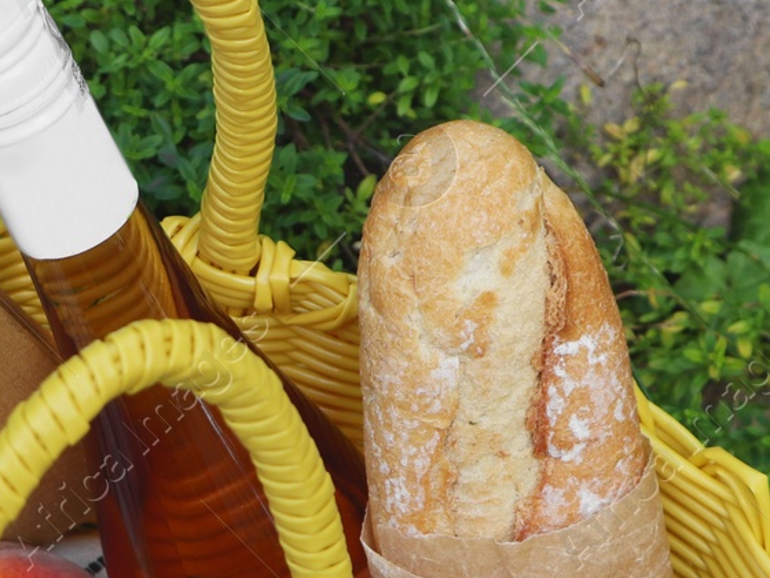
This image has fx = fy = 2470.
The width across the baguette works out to 6.7 centimeters.
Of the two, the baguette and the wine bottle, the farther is the wine bottle.
